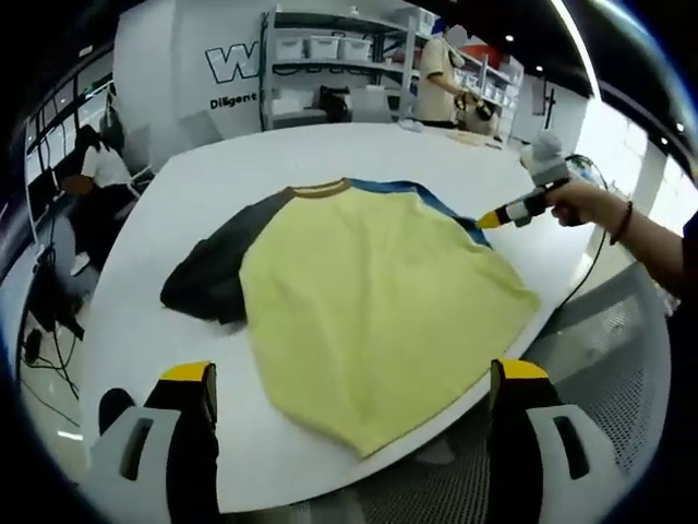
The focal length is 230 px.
Figure out the depth difference between the point at [327, 73] and the closer point at [278, 98]
Give it in cm. Answer in a sentence.
=> Taking the point at [278, 98] as the reference, the point at [327, 73] is farther away by 35.4 cm.
How far do you reckon the point at [287, 75] is from the point at [278, 98]? Give it in cm. Answer in a sentence.
=> A string stretched from the point at [287, 75] to the point at [278, 98] would measure 53.7 cm.
Compare the depth of the point at [237, 314] and the point at [436, 140]. Which is farther? Answer in a sentence.
=> Of the point at [237, 314] and the point at [436, 140], the one farther from the camera is the point at [436, 140].
What's the 3D distance the point at [327, 73] to the point at [327, 297]? Give it in cm. Answer in a sentence.
=> Measured point to point, the point at [327, 73] and the point at [327, 297] are 294.0 cm apart.
